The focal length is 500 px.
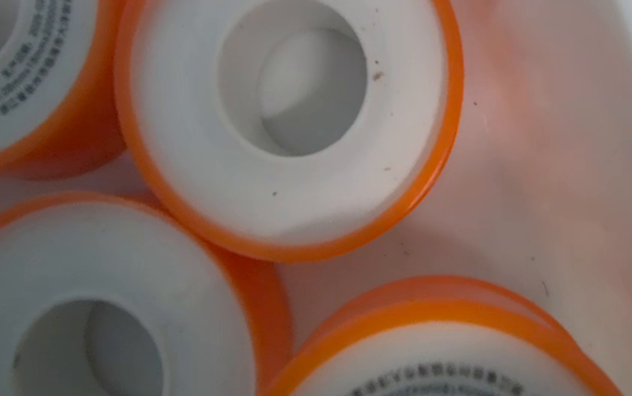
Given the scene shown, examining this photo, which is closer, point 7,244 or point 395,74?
point 395,74

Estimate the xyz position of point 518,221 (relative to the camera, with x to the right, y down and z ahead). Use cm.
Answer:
(5.0, 0.6, 11.8)

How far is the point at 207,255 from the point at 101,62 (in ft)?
0.137

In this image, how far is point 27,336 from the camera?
119mm

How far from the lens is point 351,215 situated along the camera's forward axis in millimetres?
102

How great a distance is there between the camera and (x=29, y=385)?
12.2 centimetres

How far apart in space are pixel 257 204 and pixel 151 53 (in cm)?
3.5

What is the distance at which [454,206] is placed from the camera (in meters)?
0.121

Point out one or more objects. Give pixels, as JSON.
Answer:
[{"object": "storage box", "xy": [629, 19]}, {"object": "orange spool", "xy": [434, 393]}]

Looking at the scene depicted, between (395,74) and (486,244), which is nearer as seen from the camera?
(395,74)

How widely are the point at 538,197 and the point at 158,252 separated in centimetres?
8.4

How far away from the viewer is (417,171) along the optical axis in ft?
0.320

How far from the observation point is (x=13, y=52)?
11.5 centimetres

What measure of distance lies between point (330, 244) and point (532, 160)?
0.052 m

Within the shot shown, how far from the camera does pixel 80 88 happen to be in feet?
0.365

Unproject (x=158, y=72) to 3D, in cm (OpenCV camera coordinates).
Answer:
(-2.9, -2.4, 10.8)

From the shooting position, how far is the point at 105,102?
0.117 m
